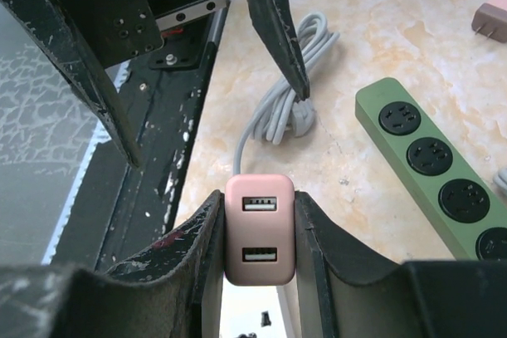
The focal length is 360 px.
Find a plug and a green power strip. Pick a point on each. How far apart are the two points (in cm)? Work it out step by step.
Plug: pixel (260, 237), depth: about 12.6 cm
Green power strip: pixel (482, 234), depth: about 26.1 cm
Gap in the image plane: about 16.1 cm
Depth gap = 26.1 - 12.6 = 13.5 cm
Distance = sqrt(gap in the image plane^2 + depth gap^2) = sqrt(16.1^2 + 13.5^2) = 21.0 cm
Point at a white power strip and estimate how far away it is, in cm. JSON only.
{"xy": [255, 319], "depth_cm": 26.8}
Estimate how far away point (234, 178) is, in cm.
13.0
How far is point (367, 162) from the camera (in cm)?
34.2
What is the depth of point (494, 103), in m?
0.342
